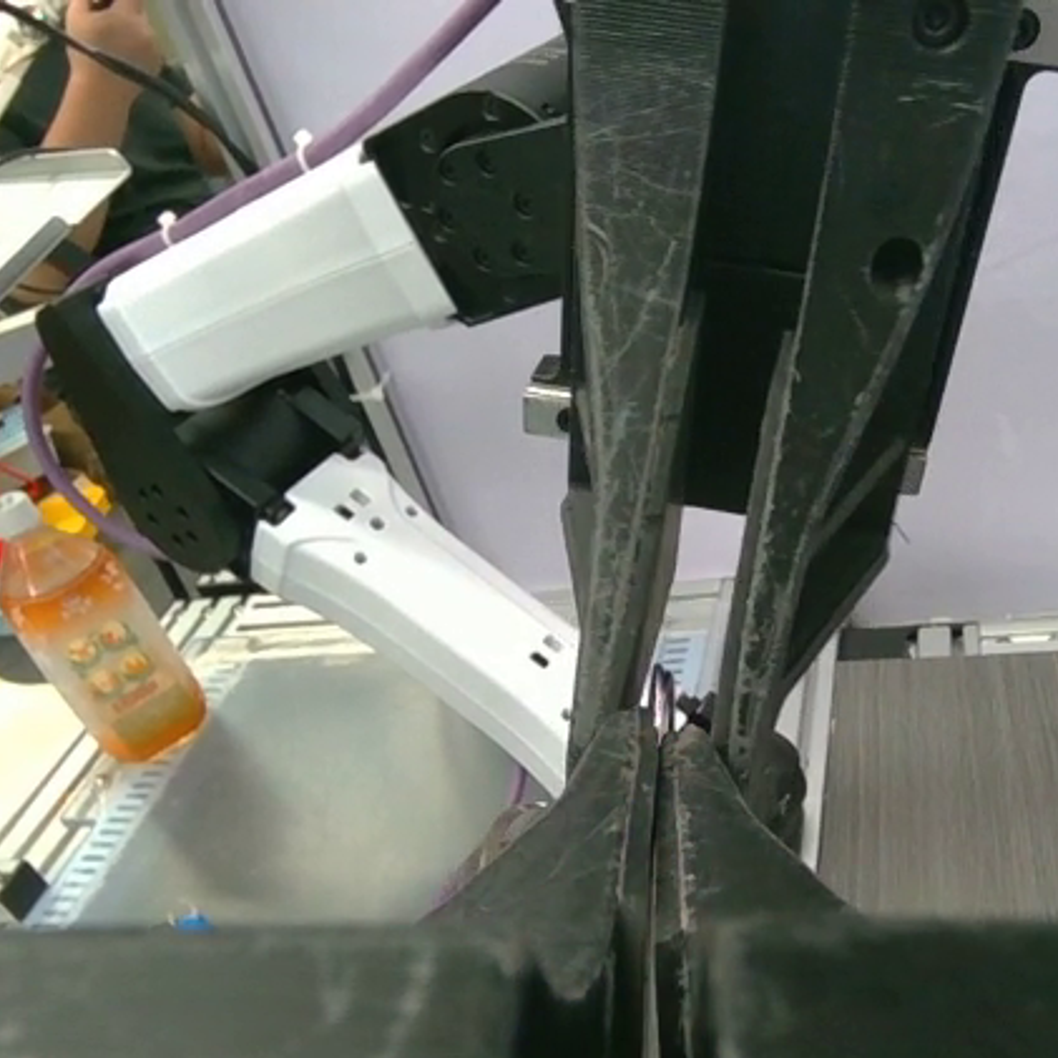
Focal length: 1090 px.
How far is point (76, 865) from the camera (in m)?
0.71
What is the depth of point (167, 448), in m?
0.42
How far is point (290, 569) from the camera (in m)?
0.45
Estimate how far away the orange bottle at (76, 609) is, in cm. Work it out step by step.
Physical size ≈ 20.1 cm
Opposite edges: (1, 497), (168, 748)
Size in pixels = √((168 − 1)² + (748 − 497)²) = 301 px
Distance from the camera = focal length × physical size ÷ size in pixels = 1090 × 20.1 ÷ 301 = 72.8 cm
